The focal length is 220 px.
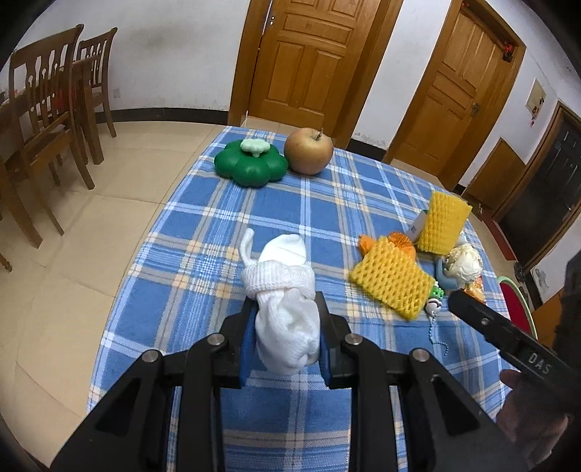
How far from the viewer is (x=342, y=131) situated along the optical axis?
1612 mm

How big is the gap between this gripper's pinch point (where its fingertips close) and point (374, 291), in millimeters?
104

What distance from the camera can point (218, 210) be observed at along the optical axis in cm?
22.9

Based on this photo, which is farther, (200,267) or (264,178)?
(264,178)

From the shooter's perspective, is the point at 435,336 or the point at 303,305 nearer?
the point at 303,305

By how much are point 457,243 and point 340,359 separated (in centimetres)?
32.0

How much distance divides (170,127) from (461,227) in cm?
193.9

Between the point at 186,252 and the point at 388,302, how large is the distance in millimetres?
194

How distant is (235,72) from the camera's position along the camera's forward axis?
4.050 ft

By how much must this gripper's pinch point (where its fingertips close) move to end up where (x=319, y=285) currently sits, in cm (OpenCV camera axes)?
(2.9, 0.6, 6.9)

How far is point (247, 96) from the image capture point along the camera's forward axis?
155.8 cm

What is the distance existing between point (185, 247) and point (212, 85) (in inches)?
65.83

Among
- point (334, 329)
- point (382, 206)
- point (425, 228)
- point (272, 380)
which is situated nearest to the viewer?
point (334, 329)

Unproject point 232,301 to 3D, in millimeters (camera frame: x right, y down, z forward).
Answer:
(-44, 49, 170)

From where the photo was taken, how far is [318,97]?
5.170 ft

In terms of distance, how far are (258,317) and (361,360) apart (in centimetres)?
4.8

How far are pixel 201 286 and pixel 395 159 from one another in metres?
2.268

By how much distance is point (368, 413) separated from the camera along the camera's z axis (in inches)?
1.66

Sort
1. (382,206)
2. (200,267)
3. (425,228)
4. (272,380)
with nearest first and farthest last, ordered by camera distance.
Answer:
(272,380), (200,267), (425,228), (382,206)

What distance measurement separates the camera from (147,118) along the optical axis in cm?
144.9

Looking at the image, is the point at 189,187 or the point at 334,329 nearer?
the point at 334,329

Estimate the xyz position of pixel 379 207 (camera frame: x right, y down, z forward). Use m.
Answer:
(0.135, -0.048, 0.307)

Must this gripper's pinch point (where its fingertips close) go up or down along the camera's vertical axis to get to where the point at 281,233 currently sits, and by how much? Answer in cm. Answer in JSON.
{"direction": "up", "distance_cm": 4.2}

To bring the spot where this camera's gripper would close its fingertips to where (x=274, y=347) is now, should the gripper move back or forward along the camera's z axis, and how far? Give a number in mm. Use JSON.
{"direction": "back", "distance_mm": 50}

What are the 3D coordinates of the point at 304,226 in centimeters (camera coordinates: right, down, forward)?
(1.8, -1.5, 24.4)

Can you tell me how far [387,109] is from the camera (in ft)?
4.581

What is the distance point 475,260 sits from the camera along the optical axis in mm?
198
